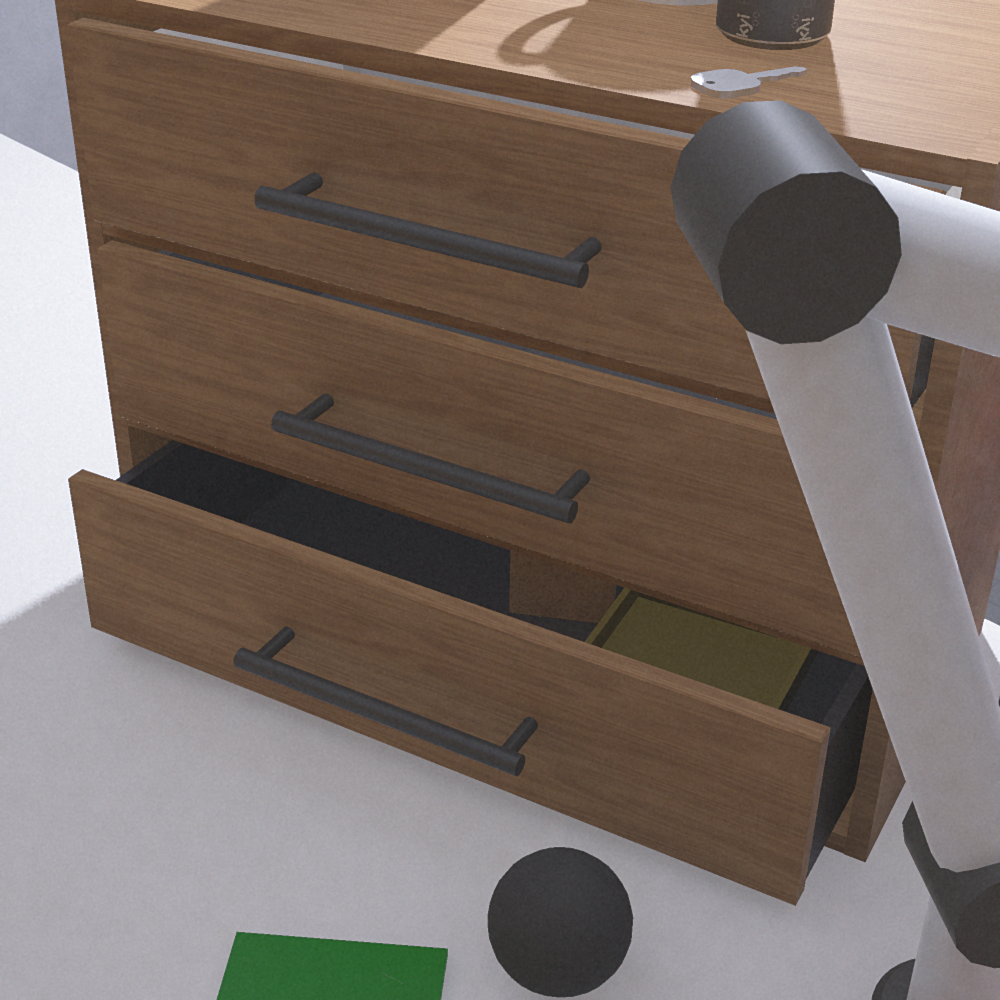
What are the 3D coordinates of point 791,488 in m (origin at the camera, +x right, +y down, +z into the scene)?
(0.130, -0.005, 0.720)

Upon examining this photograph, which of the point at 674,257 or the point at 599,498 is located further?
the point at 599,498

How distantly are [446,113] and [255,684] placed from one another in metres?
0.350

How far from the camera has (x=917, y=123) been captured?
0.655 m

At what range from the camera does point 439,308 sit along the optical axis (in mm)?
770

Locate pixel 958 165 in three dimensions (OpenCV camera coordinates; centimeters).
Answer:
(17.7, -12.9, 62.6)

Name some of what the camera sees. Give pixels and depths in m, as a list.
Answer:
- ball (560,922): 0.709 m

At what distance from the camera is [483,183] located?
28.48 inches

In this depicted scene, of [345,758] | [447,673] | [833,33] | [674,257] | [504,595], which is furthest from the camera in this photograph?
[504,595]

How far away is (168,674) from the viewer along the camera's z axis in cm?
93.9

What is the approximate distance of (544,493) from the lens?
29.66 inches

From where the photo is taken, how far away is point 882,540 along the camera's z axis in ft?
1.726

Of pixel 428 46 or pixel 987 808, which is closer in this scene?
pixel 987 808

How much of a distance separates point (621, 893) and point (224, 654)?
0.286 metres

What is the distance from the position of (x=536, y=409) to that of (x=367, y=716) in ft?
0.584

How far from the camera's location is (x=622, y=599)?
3.122 feet

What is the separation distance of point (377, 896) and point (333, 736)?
12.2 centimetres

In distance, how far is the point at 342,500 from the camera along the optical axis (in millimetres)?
1069
